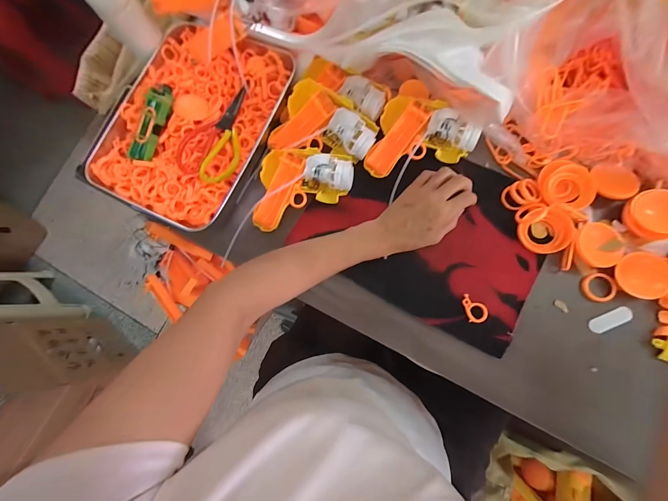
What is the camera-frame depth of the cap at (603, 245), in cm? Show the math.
Edges: (575, 245), (625, 245)
Actual size across the line of sight ≈ 6.2 cm
Apparent size = 625 - 575 = 50 px
Focal length ≈ 290 px
Depth = focal length × actual size / apparent size = 290 × 6.2 / 50 = 36.0 cm
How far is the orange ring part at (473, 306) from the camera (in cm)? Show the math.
Edges: (468, 294), (468, 321)
Actual size across the line of sight ≈ 3.5 cm
Apparent size = 321 - 294 = 27 px
Depth = focal length × actual size / apparent size = 290 × 3.5 / 27 = 37.6 cm
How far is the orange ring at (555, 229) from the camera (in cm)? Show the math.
Edges: (516, 229), (575, 229)
Actual size across the line of sight ≈ 7.6 cm
Apparent size = 575 - 516 = 59 px
Depth = focal length × actual size / apparent size = 290 × 7.6 / 59 = 37.4 cm
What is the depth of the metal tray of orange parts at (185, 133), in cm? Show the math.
Edges: (248, 38), (151, 216)
Actual size across the line of sight ≈ 31.4 cm
Apparent size = √((248 - 151)² + (216 - 38)²) = 203 px
Depth = focal length × actual size / apparent size = 290 × 31.4 / 203 = 44.9 cm
